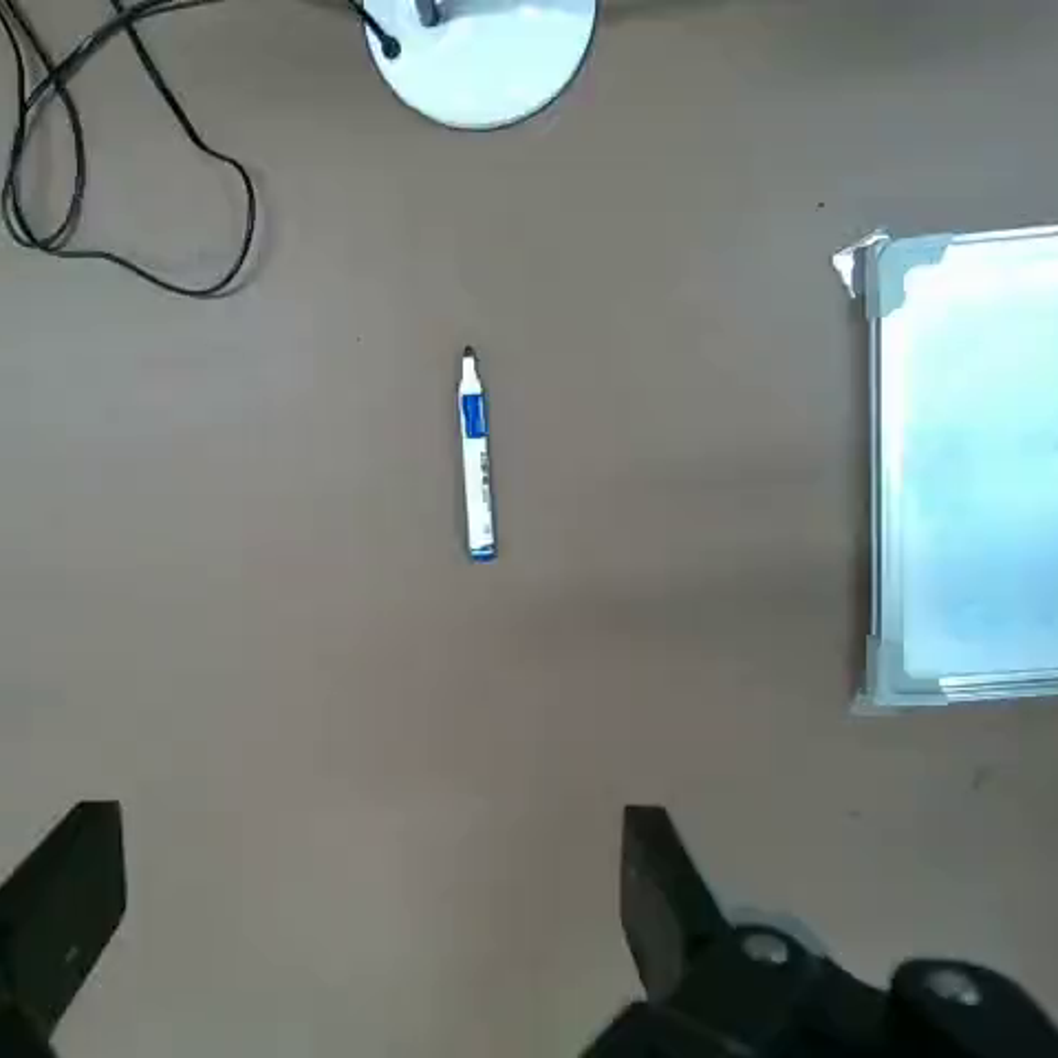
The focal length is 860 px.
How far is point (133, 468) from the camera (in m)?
0.57
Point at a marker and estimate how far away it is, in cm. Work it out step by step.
Location: (470, 386)
Opposite edges: (468, 349), (483, 560)
Apparent size = √((483 - 468)² + (560 - 349)²) = 212 px
Physical size ≈ 13.5 cm
Distance from the camera = focal length · physical size / apparent size = 860 · 13.5 / 212 = 54.8 cm
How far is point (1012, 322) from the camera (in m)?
0.52
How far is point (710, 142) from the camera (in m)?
0.52
